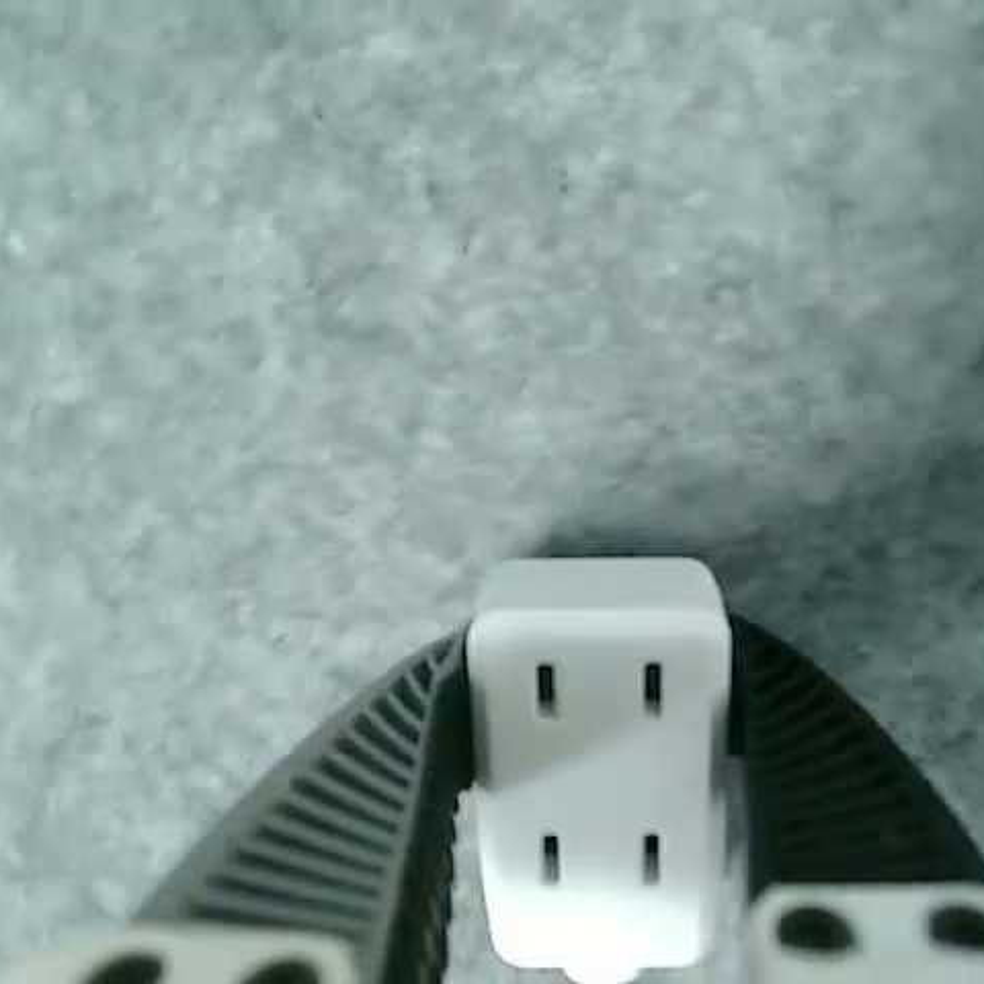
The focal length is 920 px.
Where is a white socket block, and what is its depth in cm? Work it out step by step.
Pixel: (595, 718)
Edge pixels: (474, 770), (720, 770)
Size in pixels = 720 - 474 = 246 px
Real size ≈ 2.9 cm
Distance from the camera = focal length · real size / size in pixels = 920 · 2.9 / 246 = 10.8 cm
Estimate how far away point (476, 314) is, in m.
0.122
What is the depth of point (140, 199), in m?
0.124
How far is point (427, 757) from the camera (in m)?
0.096
